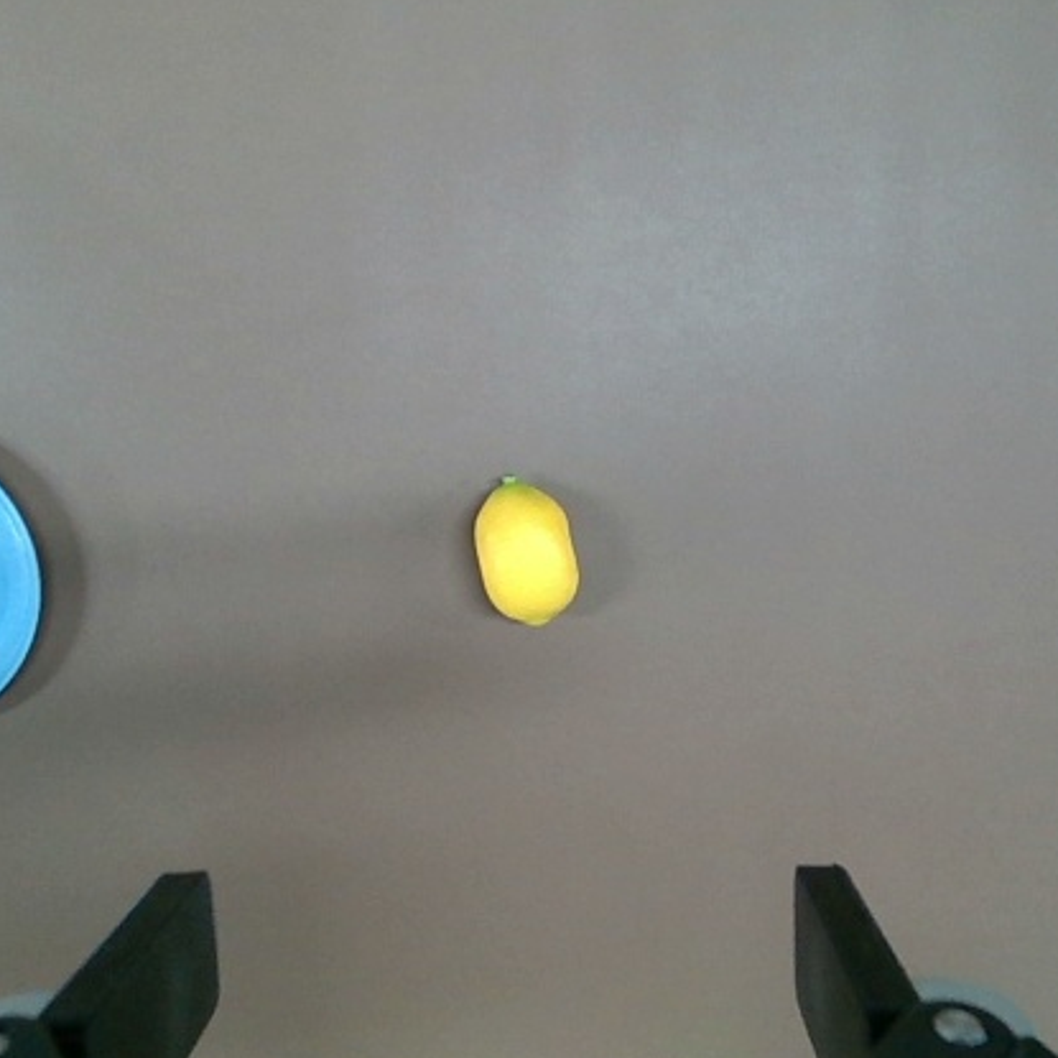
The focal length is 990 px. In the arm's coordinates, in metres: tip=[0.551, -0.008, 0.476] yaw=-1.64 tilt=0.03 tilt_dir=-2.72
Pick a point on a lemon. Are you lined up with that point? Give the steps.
Lemon: pixel (523, 534)
Spot straight below the gripper: (537, 524)
Gap right in the image ~ -0.009 m
Gap up in the image ~ -0.006 m
Image right, in the arm's axes = (cos(yaw), sin(yaw)) = (cos(-1.64), sin(-1.64)) = (-0.069, -0.998)
Image up, in the arm's axes = (-sin(yaw), cos(yaw)) = (0.998, -0.069)
Move = gap right * image right + gap up * image up = -0.009 * (-0.069, -0.998) + (-0.006) * (0.998, -0.069) = (-0.005, 0.009) m
New position = tip + move = (0.551, -0.008) + (-0.005, 0.009) = (0.546, 0.001) m
Distance to move = sqrt((-0.005)**2 + 0.009**2) = 0.010 m
Lined up (within 0.02 m)? 0.010 < 0.02, so yes
